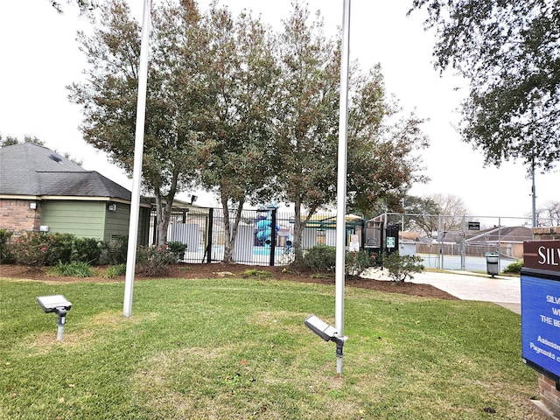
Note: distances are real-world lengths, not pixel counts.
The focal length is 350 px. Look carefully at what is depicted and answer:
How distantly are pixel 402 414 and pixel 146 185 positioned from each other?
1078 cm

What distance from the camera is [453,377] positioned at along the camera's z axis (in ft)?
11.2

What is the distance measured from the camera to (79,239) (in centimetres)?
1038

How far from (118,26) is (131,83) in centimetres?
172

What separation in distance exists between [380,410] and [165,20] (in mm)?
12119

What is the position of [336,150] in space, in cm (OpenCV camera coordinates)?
(176, -187, 1083)

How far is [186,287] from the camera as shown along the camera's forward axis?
7590 millimetres

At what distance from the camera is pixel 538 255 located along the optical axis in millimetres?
2684

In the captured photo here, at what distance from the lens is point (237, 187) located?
34.8ft

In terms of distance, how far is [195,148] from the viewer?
33.4ft

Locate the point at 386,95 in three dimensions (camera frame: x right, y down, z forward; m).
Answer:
(3.43, -3.69, 11.19)

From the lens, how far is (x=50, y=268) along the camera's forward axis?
9.08 meters

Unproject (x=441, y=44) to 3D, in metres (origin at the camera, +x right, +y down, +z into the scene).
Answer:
(3.28, -3.36, 7.03)

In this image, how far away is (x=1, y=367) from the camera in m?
3.19

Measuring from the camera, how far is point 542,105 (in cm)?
653

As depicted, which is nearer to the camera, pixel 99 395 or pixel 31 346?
pixel 99 395

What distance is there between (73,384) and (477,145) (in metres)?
8.14

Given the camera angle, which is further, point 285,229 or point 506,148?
point 285,229

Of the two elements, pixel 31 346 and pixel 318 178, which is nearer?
pixel 31 346

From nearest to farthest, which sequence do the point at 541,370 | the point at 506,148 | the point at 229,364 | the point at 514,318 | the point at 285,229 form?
the point at 541,370
the point at 229,364
the point at 514,318
the point at 506,148
the point at 285,229

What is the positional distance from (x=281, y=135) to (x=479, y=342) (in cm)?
805

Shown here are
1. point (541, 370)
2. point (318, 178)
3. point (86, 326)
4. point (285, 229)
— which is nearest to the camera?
point (541, 370)

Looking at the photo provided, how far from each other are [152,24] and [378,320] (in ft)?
36.3
